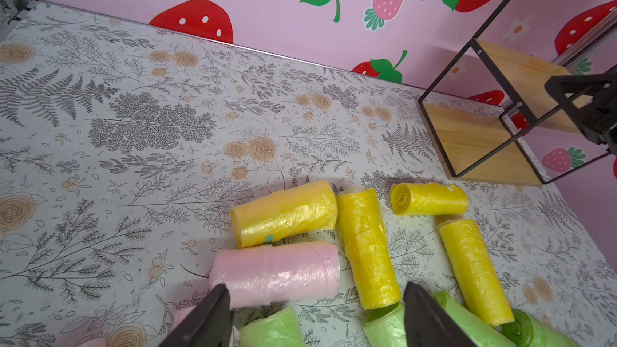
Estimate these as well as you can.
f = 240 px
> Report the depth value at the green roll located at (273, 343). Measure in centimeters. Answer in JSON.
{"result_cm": 22.5}
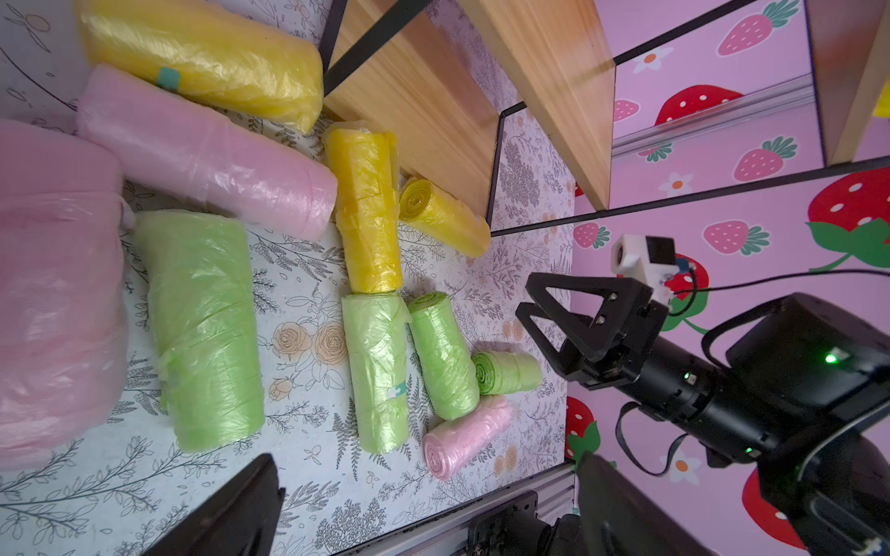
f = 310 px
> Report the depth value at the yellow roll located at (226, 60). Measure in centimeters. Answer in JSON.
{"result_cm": 20.0}
